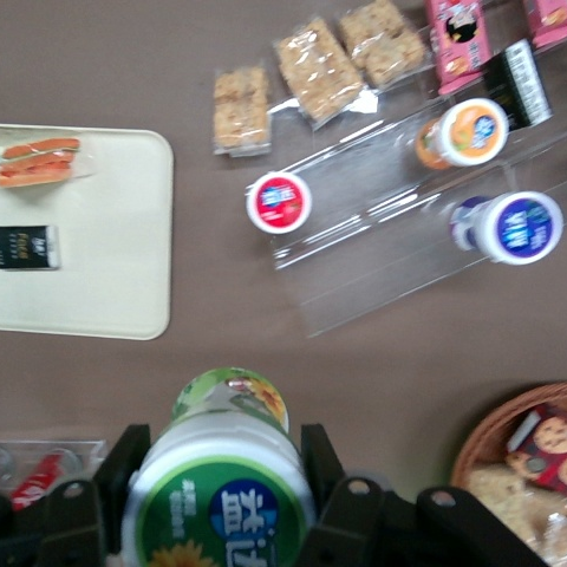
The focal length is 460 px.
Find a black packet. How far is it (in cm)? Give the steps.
Position in the image: (24, 247)
Edges: (25, 226), (25, 269)
Size in the image = 269 - 226 = 43 px
True size: about 5.5 cm
Depth = focal length * true size / size in the image = 460 * 5.5 / 43 = 58.8 cm
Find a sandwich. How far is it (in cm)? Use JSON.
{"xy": [23, 156], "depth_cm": 50.1}
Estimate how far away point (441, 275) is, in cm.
57.9
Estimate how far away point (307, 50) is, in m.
0.518
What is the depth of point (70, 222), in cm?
59.0
